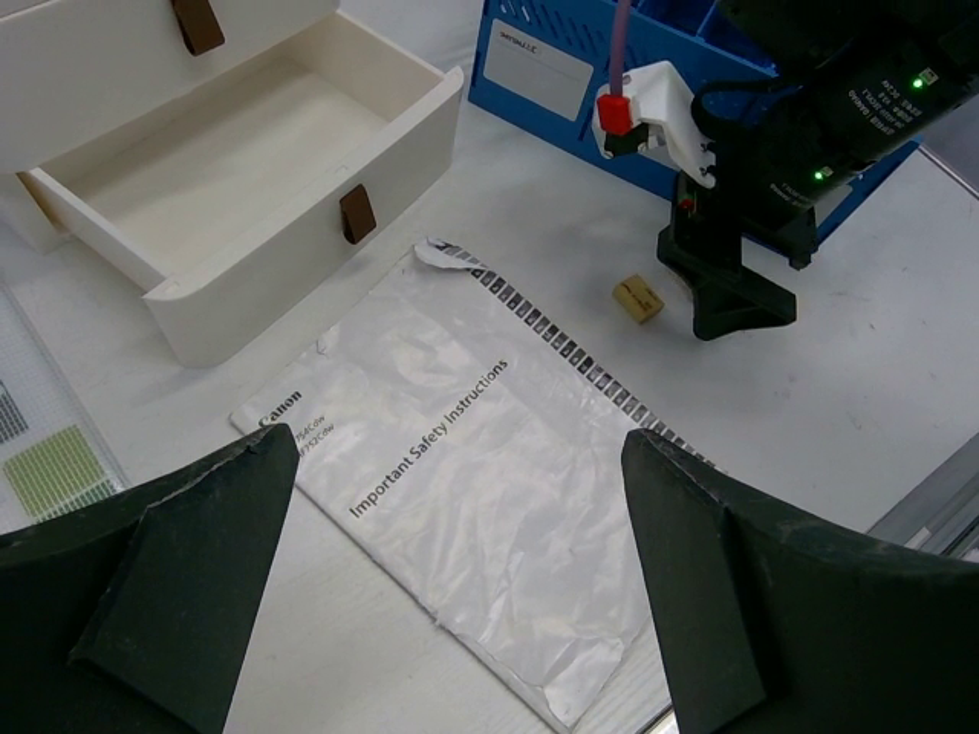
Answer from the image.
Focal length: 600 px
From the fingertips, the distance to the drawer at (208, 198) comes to 0.364 meters.
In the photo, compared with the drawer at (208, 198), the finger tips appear lower.
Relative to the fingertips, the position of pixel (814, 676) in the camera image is lower.
